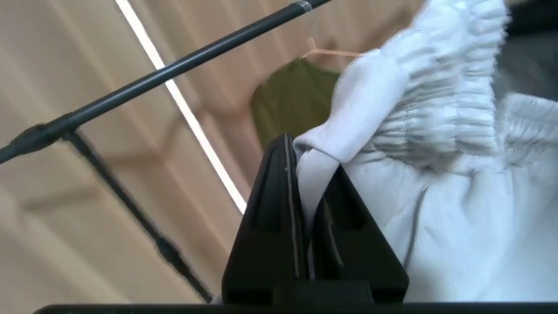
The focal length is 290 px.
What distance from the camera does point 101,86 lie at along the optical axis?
0.64 metres

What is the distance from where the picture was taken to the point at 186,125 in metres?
0.71

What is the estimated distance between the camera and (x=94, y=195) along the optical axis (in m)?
0.71

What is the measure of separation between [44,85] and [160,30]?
0.903 feet

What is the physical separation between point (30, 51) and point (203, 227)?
0.58 m

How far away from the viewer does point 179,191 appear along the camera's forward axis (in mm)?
771

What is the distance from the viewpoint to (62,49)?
59.3cm

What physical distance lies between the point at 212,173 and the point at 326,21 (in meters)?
0.49

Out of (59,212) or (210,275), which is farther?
(210,275)

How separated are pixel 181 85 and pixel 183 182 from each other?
0.849 ft

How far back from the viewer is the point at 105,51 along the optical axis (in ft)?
2.01

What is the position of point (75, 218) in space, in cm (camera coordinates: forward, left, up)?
(71.5, 50.7, -15.2)

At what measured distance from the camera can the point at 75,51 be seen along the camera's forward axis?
60.0 centimetres

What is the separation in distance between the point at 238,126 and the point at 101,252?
1.685ft

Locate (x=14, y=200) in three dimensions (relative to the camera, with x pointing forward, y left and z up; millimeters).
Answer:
(653, 605, -97)

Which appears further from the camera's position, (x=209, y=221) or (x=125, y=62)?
(x=209, y=221)

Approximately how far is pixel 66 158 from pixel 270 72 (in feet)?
1.73

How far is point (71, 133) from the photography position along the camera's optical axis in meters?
0.44

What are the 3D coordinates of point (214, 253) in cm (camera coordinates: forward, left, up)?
(88.5, 18.7, -29.7)

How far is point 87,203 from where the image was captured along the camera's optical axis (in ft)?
2.34
